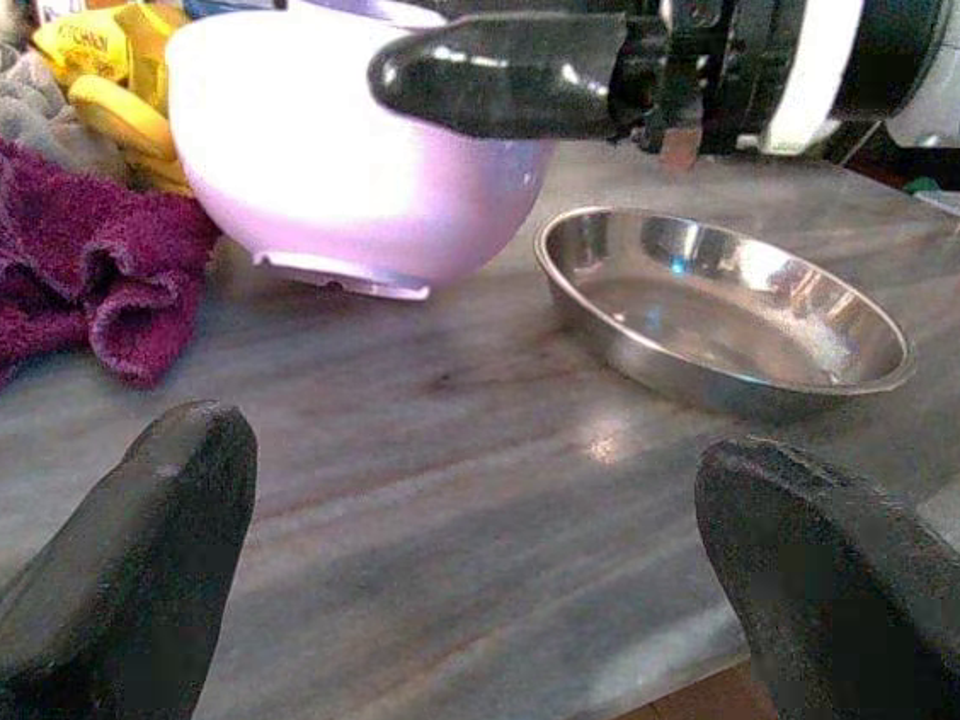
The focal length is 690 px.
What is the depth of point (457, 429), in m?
0.233
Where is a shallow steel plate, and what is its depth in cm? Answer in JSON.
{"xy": [720, 305], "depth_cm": 33.9}
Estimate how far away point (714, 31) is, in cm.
15.2
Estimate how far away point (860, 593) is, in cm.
6.7
